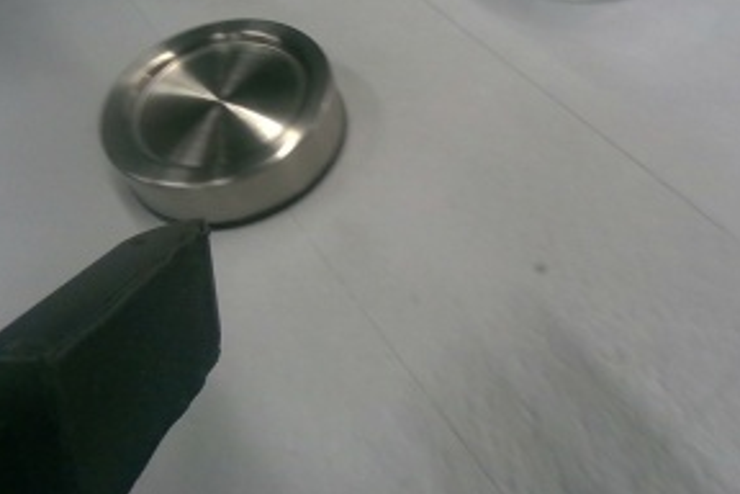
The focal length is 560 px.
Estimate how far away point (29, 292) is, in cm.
15.8
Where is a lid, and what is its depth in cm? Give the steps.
Pixel: (224, 114)
Opposite edges: (113, 166), (331, 82)
Size in pixels = sqrt((331 - 113)**2 + (166 - 82)**2) = 234 px
Real size ~ 6.7 cm
Depth = focal length * real size / size in pixels = 560 * 6.7 / 234 = 16.0 cm
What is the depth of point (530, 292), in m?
0.151
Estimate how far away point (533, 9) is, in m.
0.216
